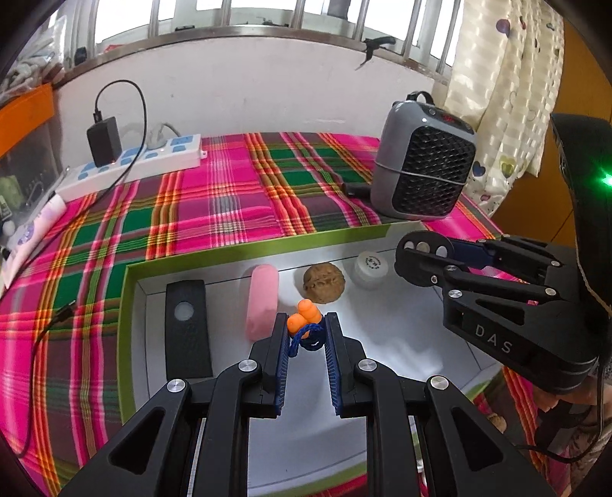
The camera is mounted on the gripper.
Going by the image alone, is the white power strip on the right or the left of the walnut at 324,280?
Left.
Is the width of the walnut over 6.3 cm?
Nope.
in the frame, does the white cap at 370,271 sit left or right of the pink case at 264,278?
Right.
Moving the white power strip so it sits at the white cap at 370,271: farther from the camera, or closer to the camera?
Closer.
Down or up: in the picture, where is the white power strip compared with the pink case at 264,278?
Up.
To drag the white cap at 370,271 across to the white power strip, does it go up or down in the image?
Up.
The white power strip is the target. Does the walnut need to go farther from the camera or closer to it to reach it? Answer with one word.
Farther.
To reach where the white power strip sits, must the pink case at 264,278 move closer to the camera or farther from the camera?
Farther.
